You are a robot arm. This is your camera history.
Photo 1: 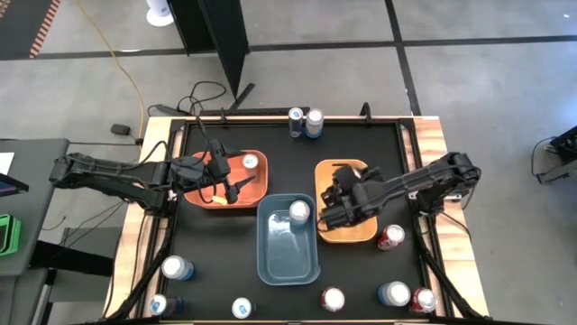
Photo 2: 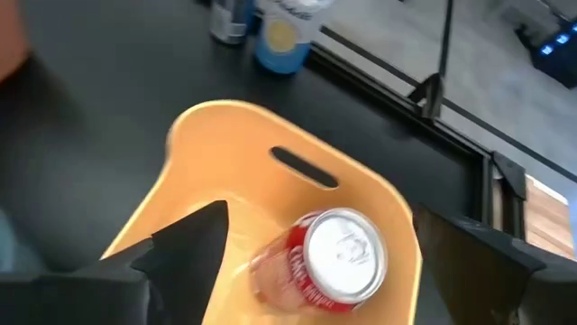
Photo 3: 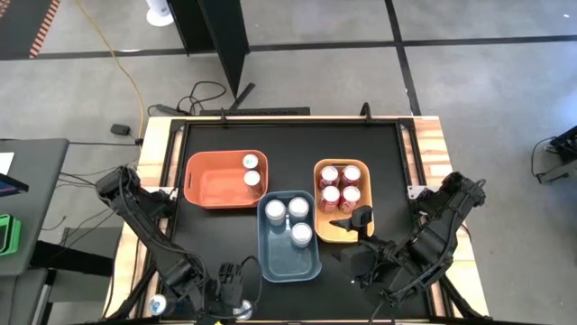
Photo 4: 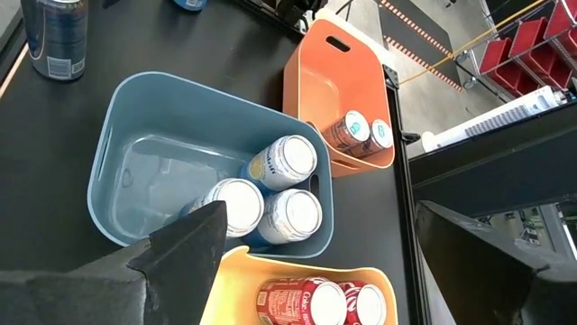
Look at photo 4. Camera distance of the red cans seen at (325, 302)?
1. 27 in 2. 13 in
2
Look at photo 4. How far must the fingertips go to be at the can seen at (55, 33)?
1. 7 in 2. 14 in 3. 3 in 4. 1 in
2
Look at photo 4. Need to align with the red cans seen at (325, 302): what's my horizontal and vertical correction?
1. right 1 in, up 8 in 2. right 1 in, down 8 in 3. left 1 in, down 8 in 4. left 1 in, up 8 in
2
